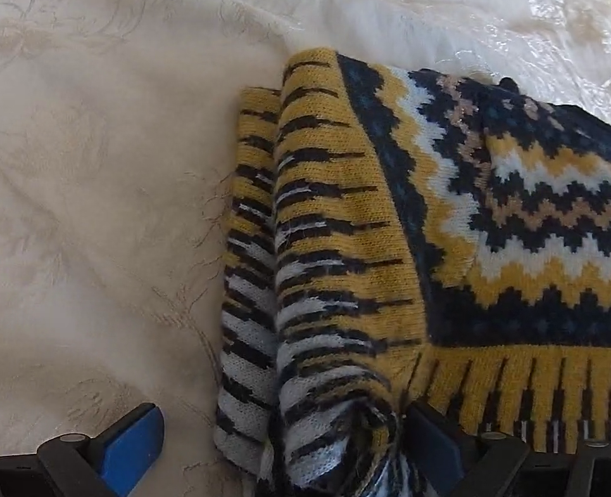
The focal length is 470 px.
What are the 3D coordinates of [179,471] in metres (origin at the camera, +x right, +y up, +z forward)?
(-0.037, -0.065, 0.124)

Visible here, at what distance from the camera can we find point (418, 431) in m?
0.119

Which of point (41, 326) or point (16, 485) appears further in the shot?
point (41, 326)

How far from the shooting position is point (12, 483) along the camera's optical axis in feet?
0.239

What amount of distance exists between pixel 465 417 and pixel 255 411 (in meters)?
0.071

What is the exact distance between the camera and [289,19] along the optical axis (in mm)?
220

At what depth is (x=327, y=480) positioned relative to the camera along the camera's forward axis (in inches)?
4.46

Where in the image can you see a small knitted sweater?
(509, 236)

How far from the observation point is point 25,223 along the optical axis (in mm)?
143

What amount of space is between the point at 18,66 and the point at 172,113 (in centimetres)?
8.6

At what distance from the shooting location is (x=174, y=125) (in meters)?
0.179

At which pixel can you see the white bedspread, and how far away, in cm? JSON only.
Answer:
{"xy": [3, 167], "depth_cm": 15.0}

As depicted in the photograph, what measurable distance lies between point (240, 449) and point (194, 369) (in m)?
0.029

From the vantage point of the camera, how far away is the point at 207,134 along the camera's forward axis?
180mm

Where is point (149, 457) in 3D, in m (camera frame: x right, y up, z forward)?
(-0.042, -0.056, 0.114)

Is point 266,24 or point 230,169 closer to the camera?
point 230,169

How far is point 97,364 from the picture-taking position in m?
0.131

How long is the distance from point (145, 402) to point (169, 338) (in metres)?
0.025

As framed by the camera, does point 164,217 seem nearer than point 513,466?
No
